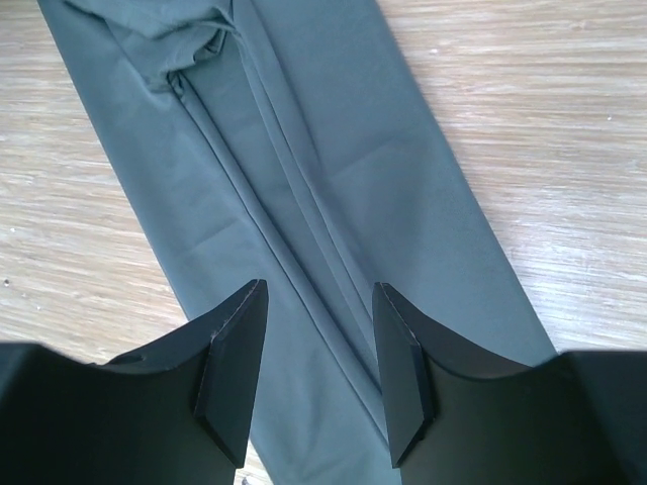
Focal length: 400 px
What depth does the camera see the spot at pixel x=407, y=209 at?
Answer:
Approximately 0.252 meters
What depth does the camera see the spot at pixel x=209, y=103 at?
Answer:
Approximately 0.290 meters
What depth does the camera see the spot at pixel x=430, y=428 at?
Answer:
Approximately 0.073 meters
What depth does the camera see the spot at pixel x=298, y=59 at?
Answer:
Approximately 0.263 meters
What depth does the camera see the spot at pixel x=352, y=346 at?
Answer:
Approximately 0.275 meters
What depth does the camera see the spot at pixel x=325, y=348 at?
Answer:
Approximately 0.280 meters
